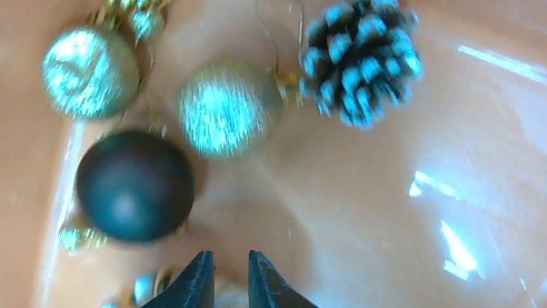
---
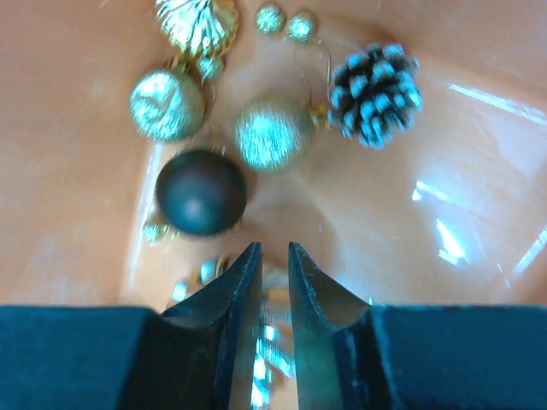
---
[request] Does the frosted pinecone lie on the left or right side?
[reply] right
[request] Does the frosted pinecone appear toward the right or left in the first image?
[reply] right
